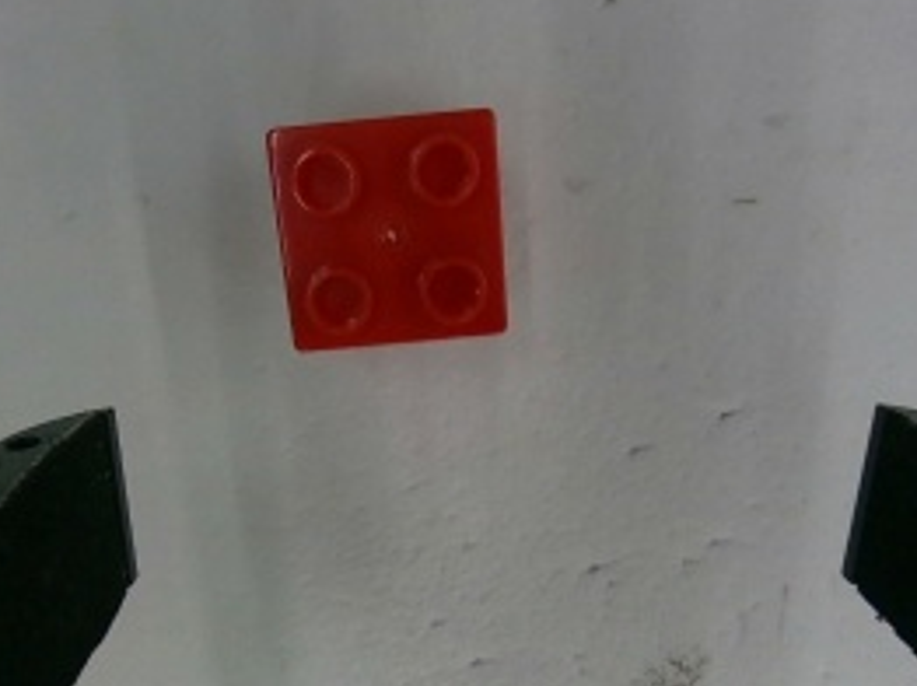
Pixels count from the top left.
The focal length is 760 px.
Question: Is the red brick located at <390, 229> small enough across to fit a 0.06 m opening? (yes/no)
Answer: Yes.

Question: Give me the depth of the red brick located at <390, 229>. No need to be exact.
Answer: 10 cm.

